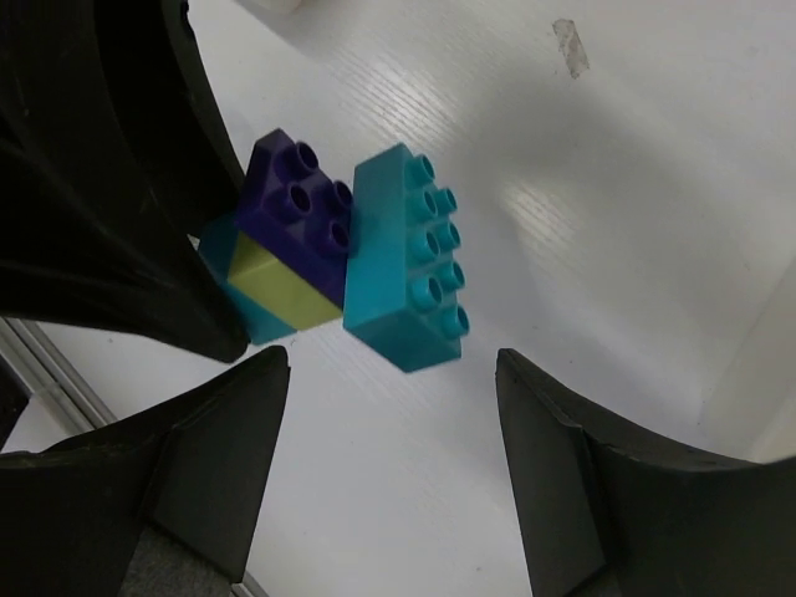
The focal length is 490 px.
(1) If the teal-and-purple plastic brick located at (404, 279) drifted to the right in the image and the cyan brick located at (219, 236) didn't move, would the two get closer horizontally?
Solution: no
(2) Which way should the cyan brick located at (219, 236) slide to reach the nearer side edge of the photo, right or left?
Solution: left
